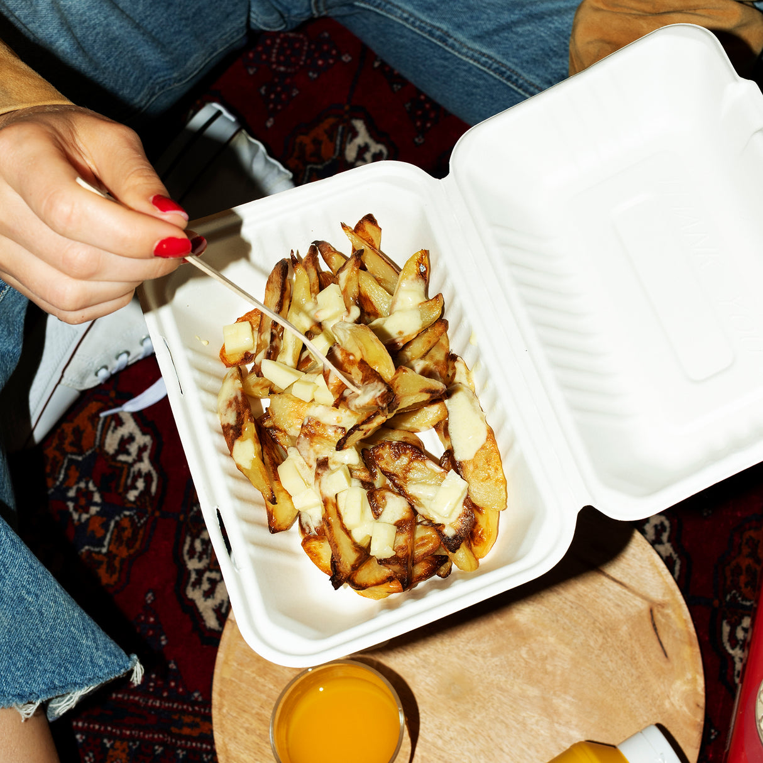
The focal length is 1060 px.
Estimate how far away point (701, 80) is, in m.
0.56
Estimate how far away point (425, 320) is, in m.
0.57
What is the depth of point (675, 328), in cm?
55.4
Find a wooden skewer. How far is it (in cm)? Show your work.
Pixel: (249, 299)
Endpoints: (77, 178), (359, 388)
Size in the image = sqrt((359 - 77)^2 + (388 - 178)^2) = 352 px
Physical size: about 17.0 cm
Depth = focal length * physical size / size in the image = 1060 * 17.0 / 352 = 51.2 cm
